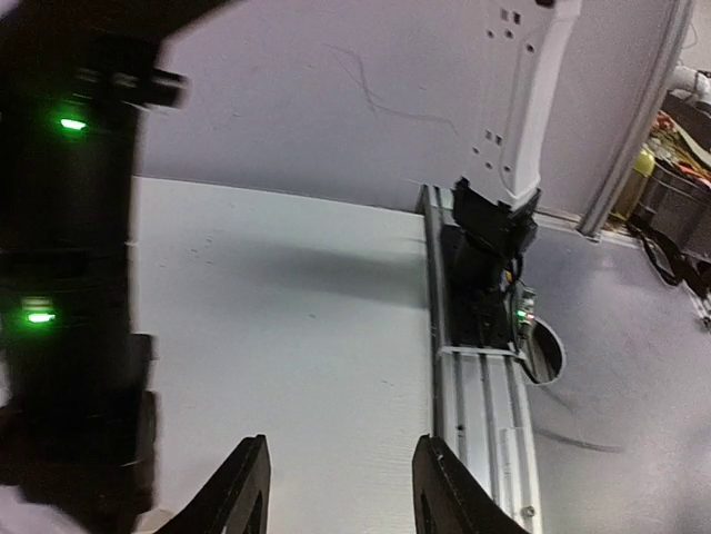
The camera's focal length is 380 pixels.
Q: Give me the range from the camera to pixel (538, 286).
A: about 18.3in
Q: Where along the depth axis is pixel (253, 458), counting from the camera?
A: about 3.1in
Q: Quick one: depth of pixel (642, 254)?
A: about 21.8in
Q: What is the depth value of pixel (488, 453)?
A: about 11.6in
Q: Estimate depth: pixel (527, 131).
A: about 10.3in
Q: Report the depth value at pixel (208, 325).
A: about 15.0in
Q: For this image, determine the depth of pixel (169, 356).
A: about 13.5in
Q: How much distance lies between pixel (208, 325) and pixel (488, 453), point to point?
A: about 12.0in
